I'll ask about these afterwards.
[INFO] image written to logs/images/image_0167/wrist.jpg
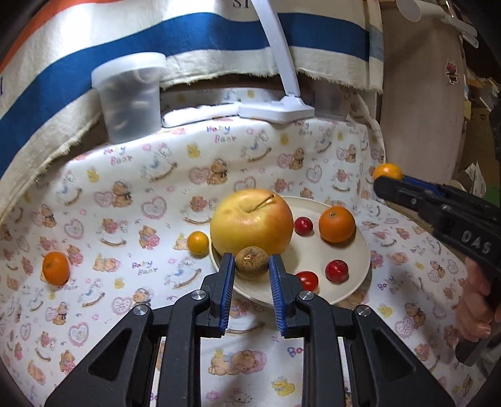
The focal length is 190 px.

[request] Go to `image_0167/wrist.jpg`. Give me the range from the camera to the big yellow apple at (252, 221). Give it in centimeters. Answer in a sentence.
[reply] The camera sees the big yellow apple at (252, 221) at a depth of 16.9 centimeters.
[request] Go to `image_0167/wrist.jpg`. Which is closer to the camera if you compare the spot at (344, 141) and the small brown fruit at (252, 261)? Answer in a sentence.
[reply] For the spot at (344, 141) versus the small brown fruit at (252, 261), closer to the camera is the small brown fruit at (252, 261).
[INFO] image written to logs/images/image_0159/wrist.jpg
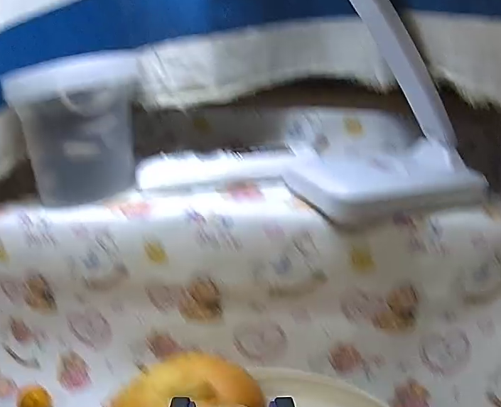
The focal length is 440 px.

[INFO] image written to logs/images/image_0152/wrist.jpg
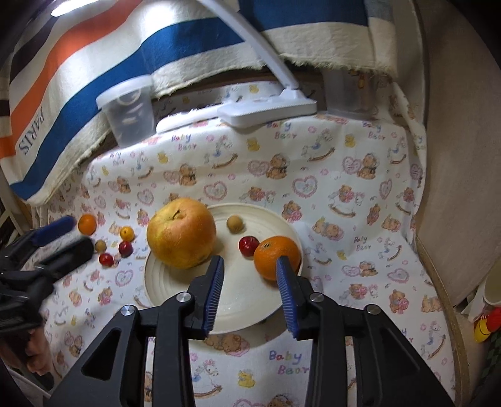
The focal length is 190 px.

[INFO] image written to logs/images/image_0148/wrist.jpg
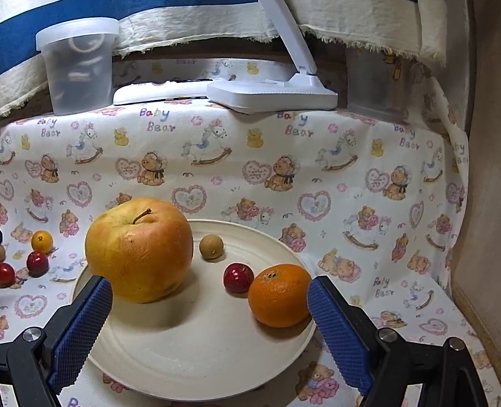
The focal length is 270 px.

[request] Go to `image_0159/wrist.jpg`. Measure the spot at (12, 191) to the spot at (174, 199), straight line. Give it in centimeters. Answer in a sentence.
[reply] Taking depth into account, the spot at (12, 191) and the spot at (174, 199) are 15.8 centimeters apart.
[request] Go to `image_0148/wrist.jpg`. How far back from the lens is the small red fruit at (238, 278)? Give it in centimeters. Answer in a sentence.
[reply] Relative to the camera, the small red fruit at (238, 278) sits at a depth of 21.6 centimeters.
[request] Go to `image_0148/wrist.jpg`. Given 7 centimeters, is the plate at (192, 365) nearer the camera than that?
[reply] No
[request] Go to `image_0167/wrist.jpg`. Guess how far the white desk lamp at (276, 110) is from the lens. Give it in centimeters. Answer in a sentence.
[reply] Along the camera's viewing axis, the white desk lamp at (276, 110) is 22.6 centimeters out.
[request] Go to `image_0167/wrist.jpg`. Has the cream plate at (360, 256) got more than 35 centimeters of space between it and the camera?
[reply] No
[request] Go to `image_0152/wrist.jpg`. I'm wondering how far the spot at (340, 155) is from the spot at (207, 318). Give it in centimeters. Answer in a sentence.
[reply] The distance from the spot at (207, 318) to the spot at (340, 155) is 24.3 centimeters.
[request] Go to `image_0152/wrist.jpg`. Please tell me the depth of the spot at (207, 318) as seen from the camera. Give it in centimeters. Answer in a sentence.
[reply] From the lens, the spot at (207, 318) is about 6.7 centimeters away.
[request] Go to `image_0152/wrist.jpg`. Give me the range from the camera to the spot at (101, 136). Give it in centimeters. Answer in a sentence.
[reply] Relative to the camera, the spot at (101, 136) sits at a depth of 24.8 centimeters.
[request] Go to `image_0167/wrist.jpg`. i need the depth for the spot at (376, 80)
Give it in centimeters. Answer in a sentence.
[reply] From where the picture was taken, the spot at (376, 80) is about 20.0 centimeters away.
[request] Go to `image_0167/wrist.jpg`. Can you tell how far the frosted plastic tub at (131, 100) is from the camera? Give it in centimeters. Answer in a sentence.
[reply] The z-distance from the camera to the frosted plastic tub at (131, 100) is 16.5 centimeters.
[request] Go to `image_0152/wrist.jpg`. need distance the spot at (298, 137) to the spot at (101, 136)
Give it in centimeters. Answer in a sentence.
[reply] The distance from the spot at (298, 137) to the spot at (101, 136) is 33.0 centimeters.
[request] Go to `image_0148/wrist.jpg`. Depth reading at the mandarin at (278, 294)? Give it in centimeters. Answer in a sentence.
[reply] From the lens, the mandarin at (278, 294) is about 17.5 centimeters away.
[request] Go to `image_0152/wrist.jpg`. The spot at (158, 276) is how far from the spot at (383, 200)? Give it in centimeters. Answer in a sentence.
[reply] The spot at (383, 200) and the spot at (158, 276) sit about 32.6 centimeters from each other.
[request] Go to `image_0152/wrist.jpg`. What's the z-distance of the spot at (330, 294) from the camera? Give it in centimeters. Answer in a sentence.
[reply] Relative to the camera, the spot at (330, 294) sits at a depth of 19.0 centimeters.
